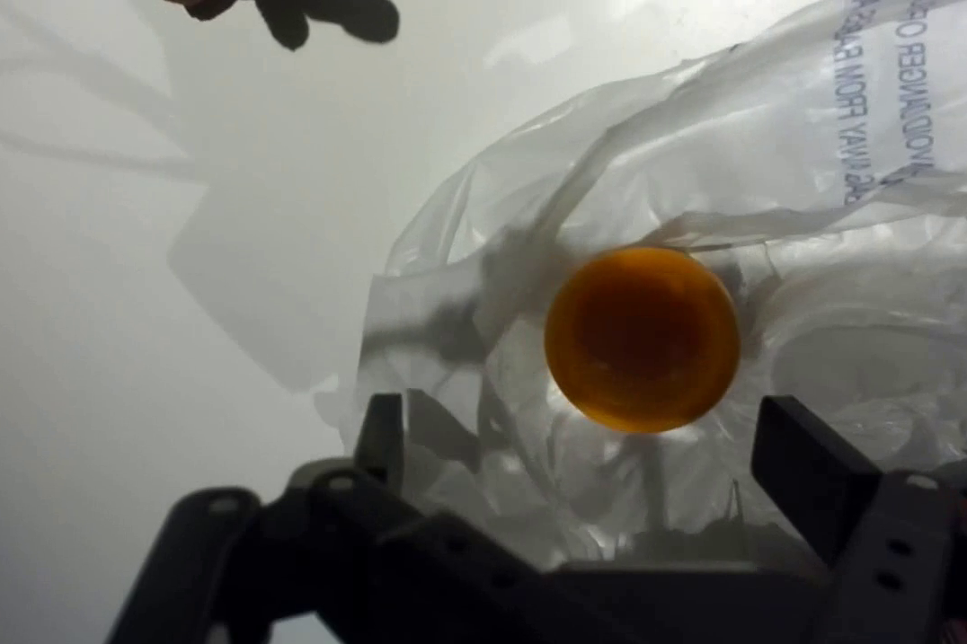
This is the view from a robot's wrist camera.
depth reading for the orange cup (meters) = 0.172
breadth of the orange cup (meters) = 0.049
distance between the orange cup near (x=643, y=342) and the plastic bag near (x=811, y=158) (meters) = 0.057
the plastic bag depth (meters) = 0.147
